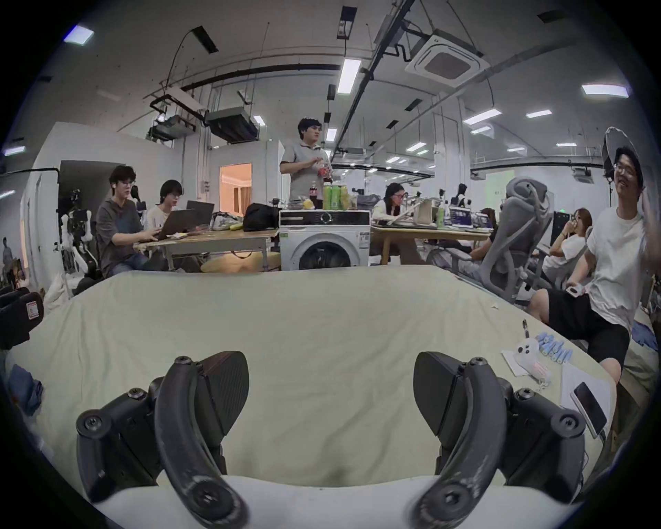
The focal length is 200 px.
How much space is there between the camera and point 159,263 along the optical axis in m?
1.272

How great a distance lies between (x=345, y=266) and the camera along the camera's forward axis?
1.332 meters

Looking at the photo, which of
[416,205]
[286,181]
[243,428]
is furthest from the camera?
[286,181]

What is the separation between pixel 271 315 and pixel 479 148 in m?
9.003

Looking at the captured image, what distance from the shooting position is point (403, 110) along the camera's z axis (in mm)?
5825

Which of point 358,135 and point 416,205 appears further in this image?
point 358,135

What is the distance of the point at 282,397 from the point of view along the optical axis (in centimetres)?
26.5

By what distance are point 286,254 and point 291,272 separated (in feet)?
1.140

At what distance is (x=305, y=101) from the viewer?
5537mm

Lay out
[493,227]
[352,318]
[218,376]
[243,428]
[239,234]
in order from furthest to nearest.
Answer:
[493,227] → [239,234] → [352,318] → [243,428] → [218,376]

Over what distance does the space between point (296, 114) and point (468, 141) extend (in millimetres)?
6283

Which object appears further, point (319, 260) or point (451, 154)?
point (451, 154)

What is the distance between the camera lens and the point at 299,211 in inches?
46.41

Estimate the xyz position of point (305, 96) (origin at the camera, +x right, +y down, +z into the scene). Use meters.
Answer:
(-0.893, -5.949, 5.225)

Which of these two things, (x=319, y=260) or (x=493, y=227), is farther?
(x=493, y=227)

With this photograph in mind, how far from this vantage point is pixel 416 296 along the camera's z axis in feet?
2.071

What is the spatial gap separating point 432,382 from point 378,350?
31.9cm

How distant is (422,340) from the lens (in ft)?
1.316

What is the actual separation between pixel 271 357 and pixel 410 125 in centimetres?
846.0

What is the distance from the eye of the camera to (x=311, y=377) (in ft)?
1.022

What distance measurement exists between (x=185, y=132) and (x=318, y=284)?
6.379 metres

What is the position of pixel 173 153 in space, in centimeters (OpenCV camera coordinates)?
(-467.7, -331.3, 394.7)

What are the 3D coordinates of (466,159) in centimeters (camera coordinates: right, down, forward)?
(446.5, -345.2, 481.3)
